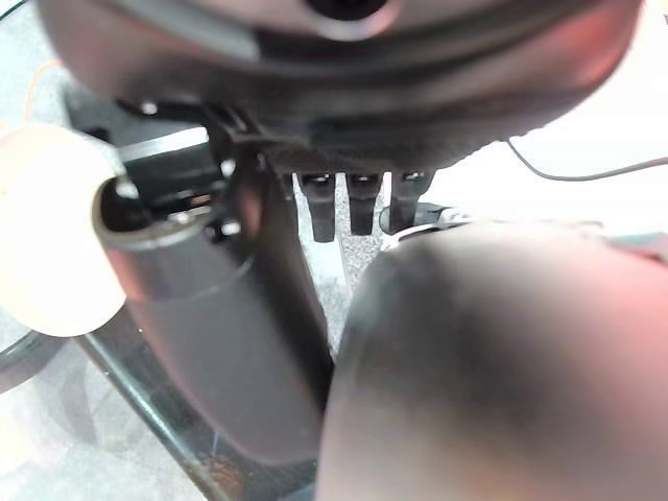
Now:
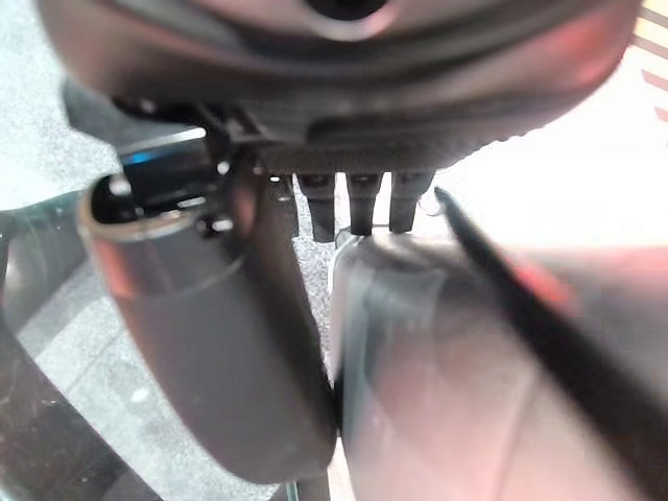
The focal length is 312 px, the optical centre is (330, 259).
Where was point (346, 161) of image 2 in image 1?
on the gripper
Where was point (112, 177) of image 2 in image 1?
on the gripper
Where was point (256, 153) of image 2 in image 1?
on the gripper
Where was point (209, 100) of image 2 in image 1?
on the gripper
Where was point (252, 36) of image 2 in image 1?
on the gripper
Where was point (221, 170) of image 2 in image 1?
on the gripper
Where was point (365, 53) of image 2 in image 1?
on the gripper
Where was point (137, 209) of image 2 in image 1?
on the gripper
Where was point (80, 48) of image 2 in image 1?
on the gripper
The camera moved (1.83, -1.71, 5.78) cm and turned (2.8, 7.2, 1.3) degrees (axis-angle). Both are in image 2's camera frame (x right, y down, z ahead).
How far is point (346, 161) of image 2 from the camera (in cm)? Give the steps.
Match in image 1: it moves with the camera, so can't triangulate
Depth ~ 7.2 cm
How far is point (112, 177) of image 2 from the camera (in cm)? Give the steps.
Match in image 1: it moves with the camera, so can't triangulate
Depth ~ 5.5 cm
